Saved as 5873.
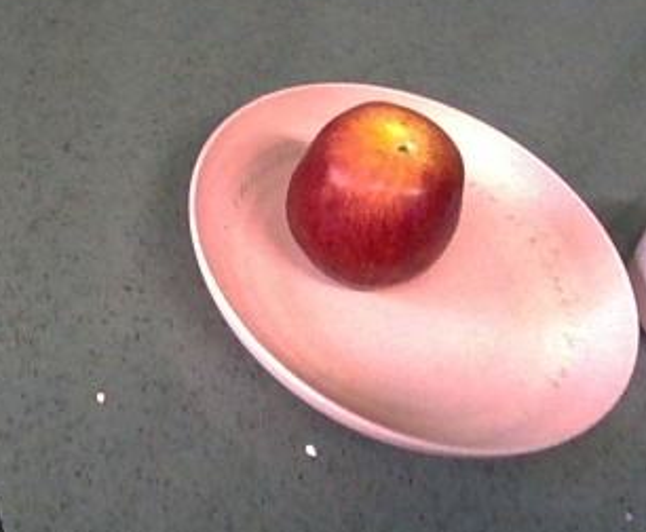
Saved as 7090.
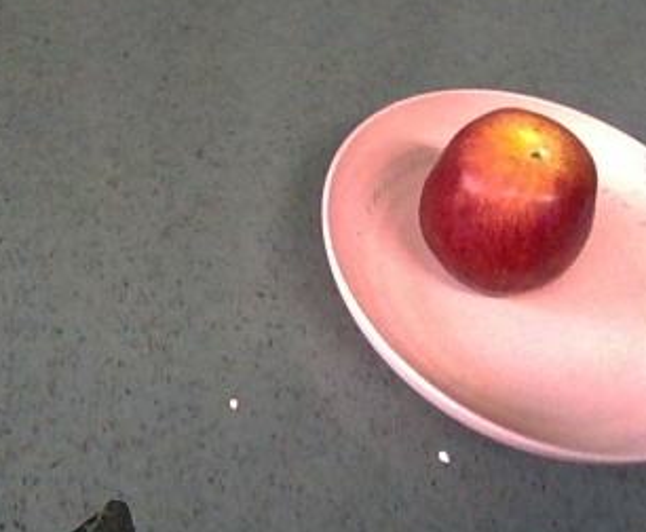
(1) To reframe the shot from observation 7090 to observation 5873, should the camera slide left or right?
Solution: right
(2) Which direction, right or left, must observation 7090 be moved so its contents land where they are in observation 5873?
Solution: left
